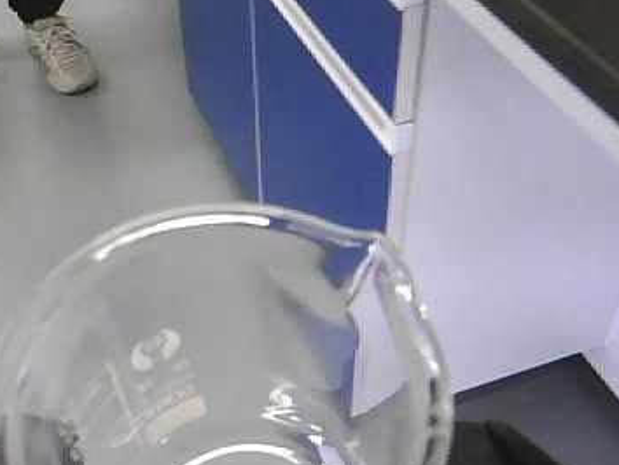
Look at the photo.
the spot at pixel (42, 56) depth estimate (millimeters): 1868
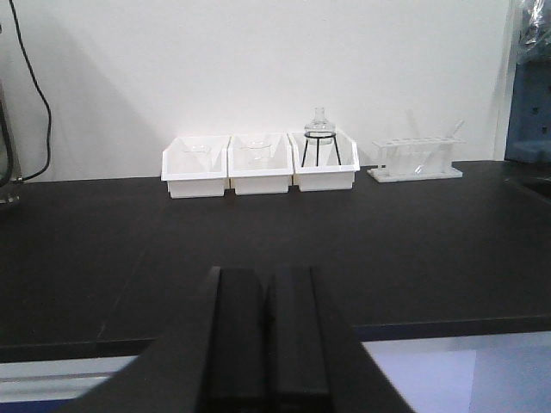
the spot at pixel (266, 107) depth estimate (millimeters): 1158
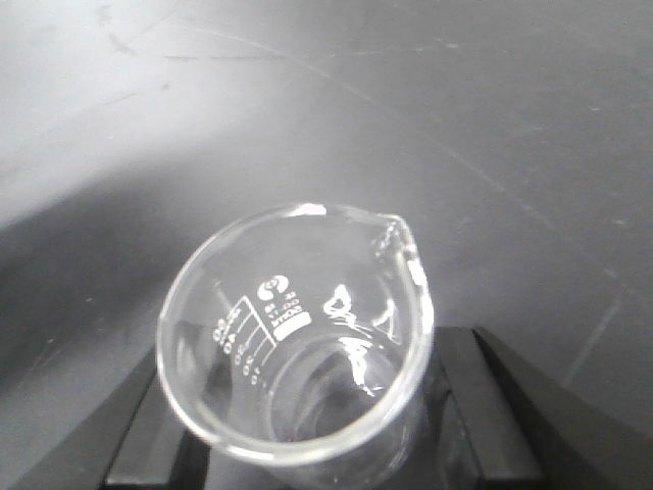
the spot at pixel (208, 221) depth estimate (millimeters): 182
